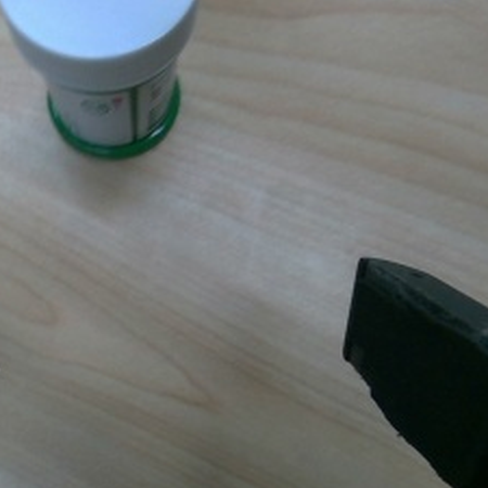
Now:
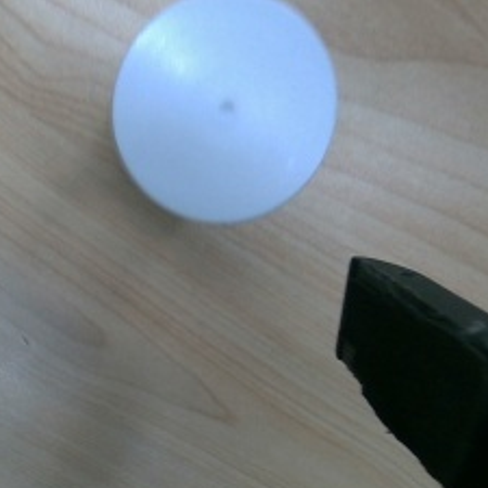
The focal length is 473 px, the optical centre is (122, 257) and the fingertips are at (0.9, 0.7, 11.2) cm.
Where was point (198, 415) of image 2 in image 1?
[175, 401]
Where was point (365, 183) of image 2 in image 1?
[310, 125]
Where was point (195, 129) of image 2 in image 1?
out of view
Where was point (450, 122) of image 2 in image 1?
[375, 61]
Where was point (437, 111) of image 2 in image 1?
[360, 53]
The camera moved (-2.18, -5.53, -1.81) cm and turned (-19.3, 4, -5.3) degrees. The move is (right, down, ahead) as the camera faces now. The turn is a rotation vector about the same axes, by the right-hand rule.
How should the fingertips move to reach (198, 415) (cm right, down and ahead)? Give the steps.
Same point in image 1: (175, 401)
Lens distortion: small
Corrected for the turn = (175, 401) rotated by (19.3, -4, 5.3) degrees = (134, 240)
Disparity in y = 240 - 415 = -175 px
Pixels from centre = 240 - 257 = -17 px
Depth = (focal length * move down - pixels from centre * move ahead) / disparity = (473 * (-5.53) - (-17) * (-1.81)) / (-175) = (-2615.69 - 30.77) / (-175) = -2646.46 / (-175) = 15.1 cm
Right of the camera = (x - centre x) * depth / focal length = (198 - 122) * 15.1 / 473 = 2.4 cm
Down from the camera = (y - centre y) * depth / focal length = (415 - 257) * 15.1 / 473 = 5.0 cm
Offset = (right, down, depth) - fingertips = (2.4, 5.0, 15.1) - (0.9, 0.7, 11.2) = (1.5, 4.3, 3.9) cm
Between the fingers? no
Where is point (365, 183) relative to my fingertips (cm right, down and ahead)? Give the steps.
Same point in image 1: (310, 125)
Lens distortion: small
Corrected for the turn = (310, 125) rotated by (19.3, -4, 5.3) degrees = (320, -45)
Disparity in y = -45 - 183 = -228 px
Pixels from centre = -45 - 257 = -302 px
Depth = (focal length * move down - pixels from centre * move ahead) / disparity = (473 * (-5.53) - (-302) * (-1.81)) / (-228) = (-2615.69 - 546.62) / (-228) = -3162.31 / (-228) = 13.9 cm
Right of the camera = (x - centre x) * depth / focal length = (365 - 122) * 13.9 / 473 = 7.1 cm
Down from the camera = (y - centre y) * depth / focal length = (183 - 257) * 13.9 / 473 = -2.2 cm
Offset = (right, down, depth) - fingertips = (7.1, -2.2, 13.9) - (0.9, 0.7, 11.2) = (6.2, -2.9, 2.7) cm
Between the fingers? no
